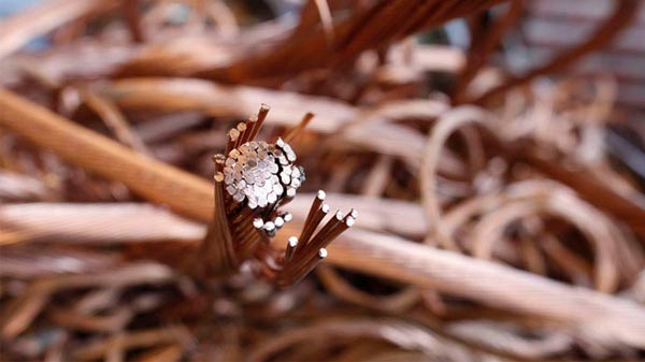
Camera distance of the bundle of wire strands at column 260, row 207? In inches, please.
approx. 10.6 in
